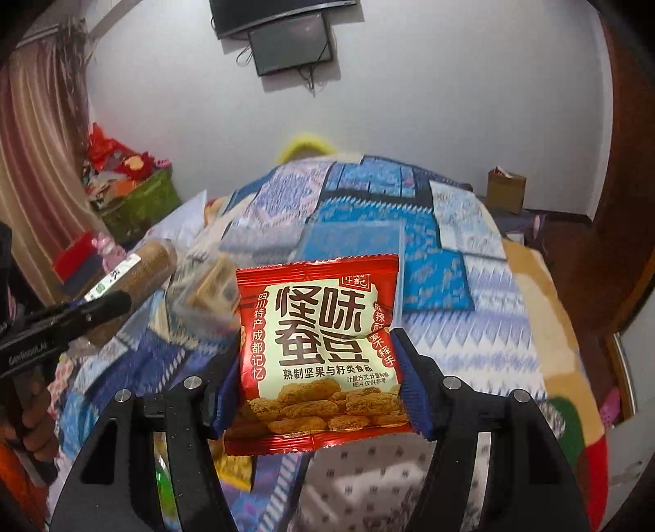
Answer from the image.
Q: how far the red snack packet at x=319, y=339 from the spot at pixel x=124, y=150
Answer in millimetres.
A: Around 2147 millimetres, point to point.
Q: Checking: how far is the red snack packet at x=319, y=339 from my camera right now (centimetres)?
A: About 9.8 centimetres.
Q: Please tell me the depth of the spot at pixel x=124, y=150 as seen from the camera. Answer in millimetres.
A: The spot at pixel x=124, y=150 sits about 1324 millimetres away.
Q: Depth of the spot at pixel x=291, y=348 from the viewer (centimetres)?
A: Looks like 9.4 centimetres.
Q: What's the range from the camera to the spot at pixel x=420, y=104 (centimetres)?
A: About 101.0 centimetres from the camera.
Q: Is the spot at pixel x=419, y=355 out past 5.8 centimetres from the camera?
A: yes
